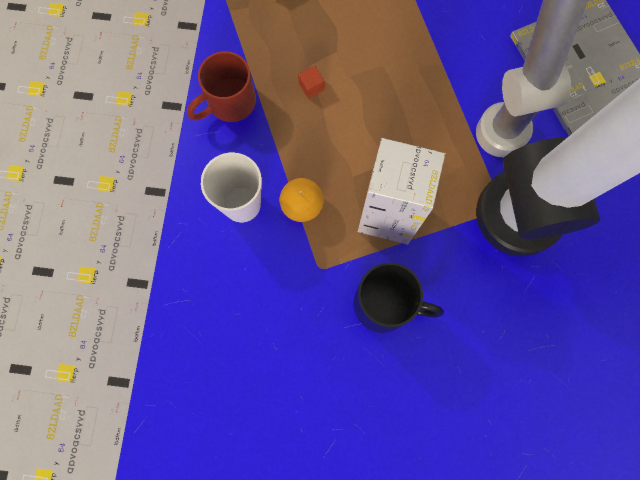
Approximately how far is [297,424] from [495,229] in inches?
15.16

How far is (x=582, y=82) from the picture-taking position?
89.7 centimetres

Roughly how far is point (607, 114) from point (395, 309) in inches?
15.31

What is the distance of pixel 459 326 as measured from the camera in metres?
0.828

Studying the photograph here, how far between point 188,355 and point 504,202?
48.9cm

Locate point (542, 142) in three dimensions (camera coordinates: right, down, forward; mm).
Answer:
(270, -118, 710)

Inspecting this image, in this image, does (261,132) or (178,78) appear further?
(178,78)

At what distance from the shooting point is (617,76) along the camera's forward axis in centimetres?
89.9

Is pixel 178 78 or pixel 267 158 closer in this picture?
pixel 267 158

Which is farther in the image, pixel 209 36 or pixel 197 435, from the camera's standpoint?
pixel 209 36

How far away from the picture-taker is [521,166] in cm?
72.3

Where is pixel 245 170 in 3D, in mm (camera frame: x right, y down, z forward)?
(-103, -96, 809)

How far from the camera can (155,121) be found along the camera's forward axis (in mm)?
1610

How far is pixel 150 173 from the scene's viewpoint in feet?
5.173

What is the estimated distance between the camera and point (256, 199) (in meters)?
0.771

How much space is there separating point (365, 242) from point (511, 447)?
0.343 m

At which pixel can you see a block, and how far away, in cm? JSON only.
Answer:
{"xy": [311, 81], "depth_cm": 87.7}

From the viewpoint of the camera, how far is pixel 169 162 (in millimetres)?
1584
